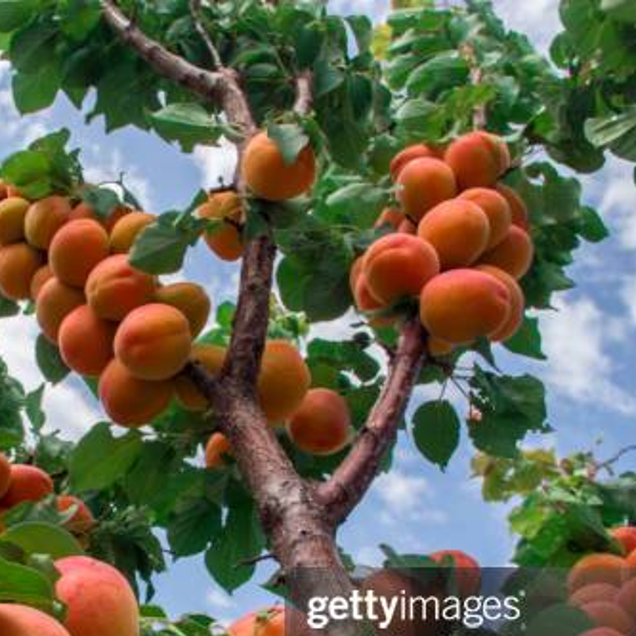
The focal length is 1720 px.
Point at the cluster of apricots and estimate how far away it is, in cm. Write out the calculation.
Location: (449, 245)
Edges: (436, 354), (466, 134)
Apparent size = √((466 − 436)² + (354 − 134)²) = 222 px
Actual size ≈ 13.5 cm
Depth = focal length × actual size ÷ apparent size = 1720 × 13.5 ÷ 222 = 104.6 cm
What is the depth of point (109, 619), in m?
0.55
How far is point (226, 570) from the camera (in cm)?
120.8
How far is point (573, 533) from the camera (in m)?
1.10
